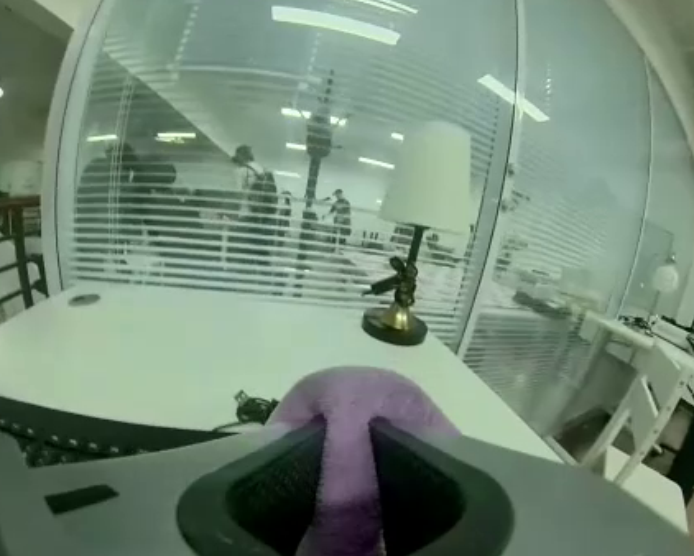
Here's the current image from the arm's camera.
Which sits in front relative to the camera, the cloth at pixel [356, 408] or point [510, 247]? the cloth at pixel [356, 408]
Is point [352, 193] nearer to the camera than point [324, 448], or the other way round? point [324, 448]
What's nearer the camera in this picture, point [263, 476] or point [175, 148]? point [263, 476]
